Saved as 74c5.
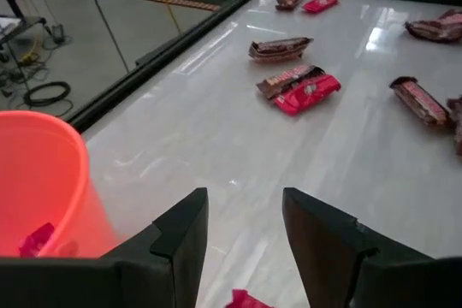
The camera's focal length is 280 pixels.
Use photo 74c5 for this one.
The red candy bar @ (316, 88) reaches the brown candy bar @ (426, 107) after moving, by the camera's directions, 0.113 m to the right, 0.029 m down and 0.035 m back.
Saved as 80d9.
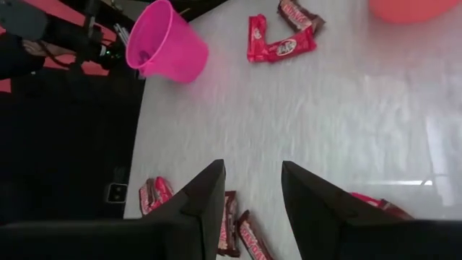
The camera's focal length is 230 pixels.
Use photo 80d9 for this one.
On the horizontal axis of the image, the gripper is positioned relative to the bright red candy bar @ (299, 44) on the left.
